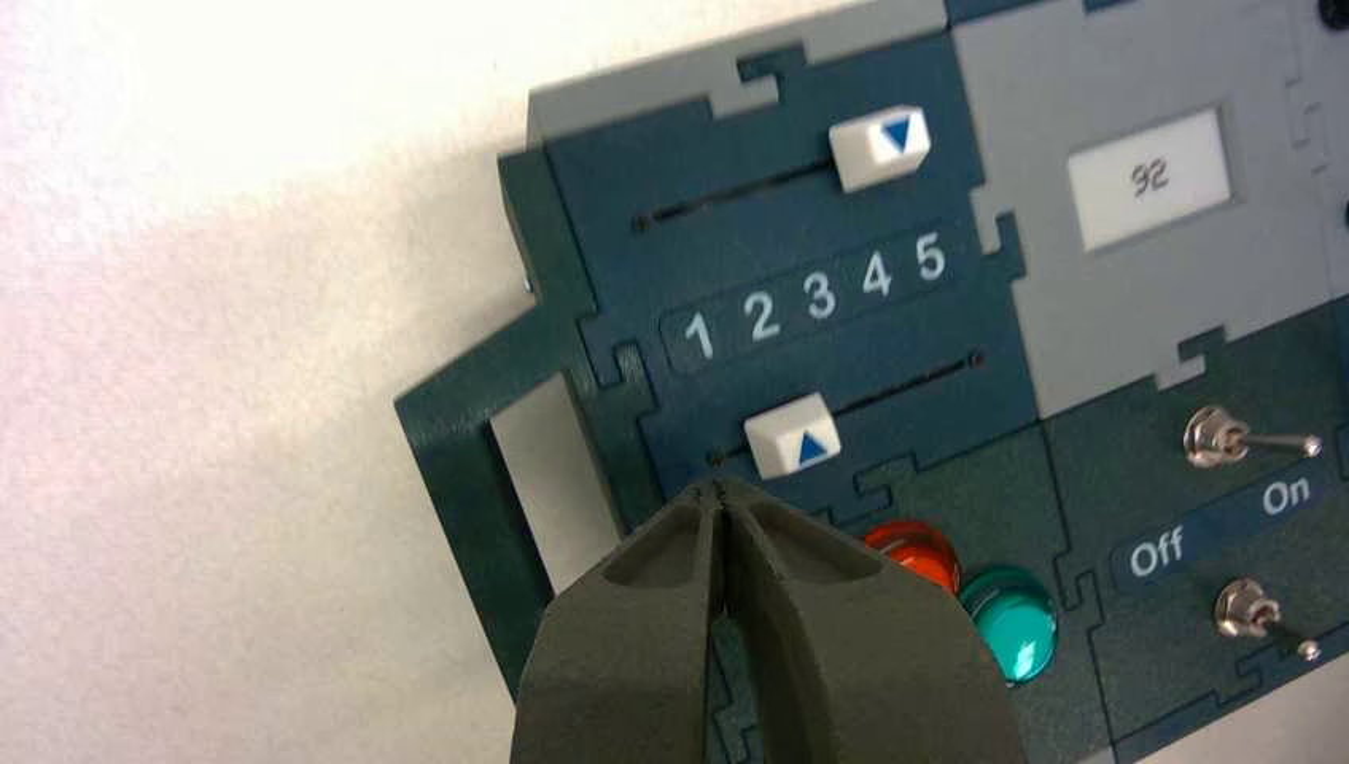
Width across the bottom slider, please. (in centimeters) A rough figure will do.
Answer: 2 cm.
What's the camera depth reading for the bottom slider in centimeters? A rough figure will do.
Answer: 15 cm.
